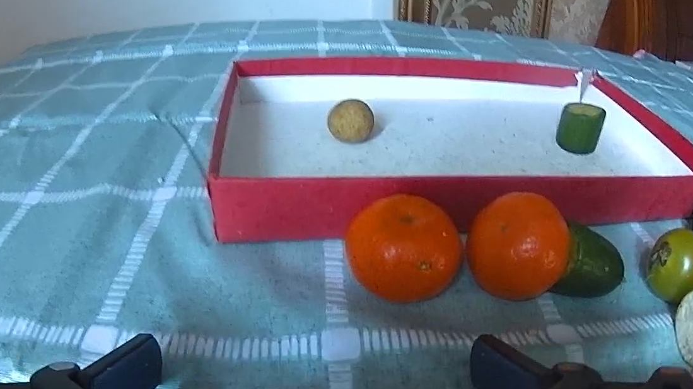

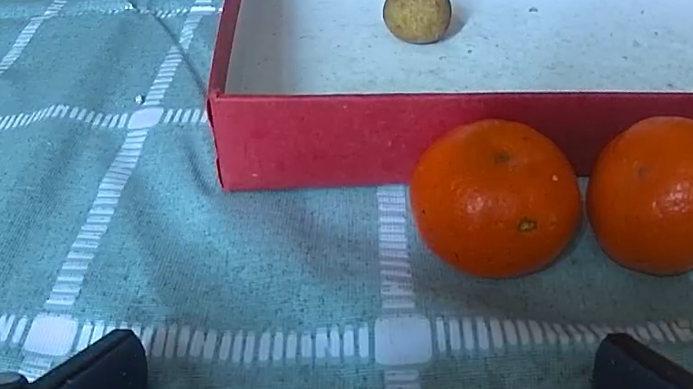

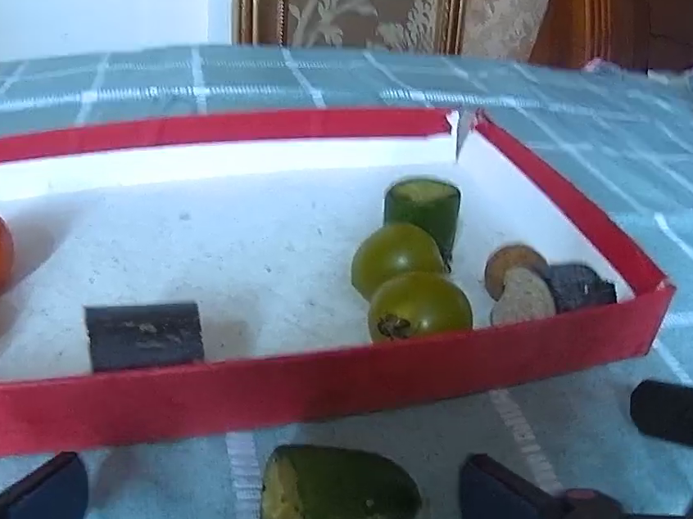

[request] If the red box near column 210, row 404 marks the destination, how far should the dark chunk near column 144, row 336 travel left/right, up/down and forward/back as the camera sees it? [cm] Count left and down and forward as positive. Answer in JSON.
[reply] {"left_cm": -1.8, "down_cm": 1.9, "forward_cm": 0.2}
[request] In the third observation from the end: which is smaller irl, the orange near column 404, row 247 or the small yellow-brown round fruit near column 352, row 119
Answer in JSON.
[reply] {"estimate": "small yellow-brown round fruit"}
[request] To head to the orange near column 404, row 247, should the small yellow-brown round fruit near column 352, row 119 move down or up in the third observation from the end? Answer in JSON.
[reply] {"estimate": "down"}
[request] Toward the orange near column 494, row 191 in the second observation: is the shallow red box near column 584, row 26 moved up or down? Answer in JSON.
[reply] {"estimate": "down"}
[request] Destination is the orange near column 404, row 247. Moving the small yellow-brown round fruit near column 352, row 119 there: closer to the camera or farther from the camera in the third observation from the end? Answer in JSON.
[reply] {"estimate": "closer"}
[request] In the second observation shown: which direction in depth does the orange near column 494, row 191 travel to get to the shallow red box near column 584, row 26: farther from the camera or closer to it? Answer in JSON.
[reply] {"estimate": "farther"}
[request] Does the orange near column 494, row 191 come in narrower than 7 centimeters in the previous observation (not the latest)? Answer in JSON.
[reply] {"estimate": true}
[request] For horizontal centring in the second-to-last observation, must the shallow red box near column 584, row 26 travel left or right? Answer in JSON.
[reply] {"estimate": "left"}
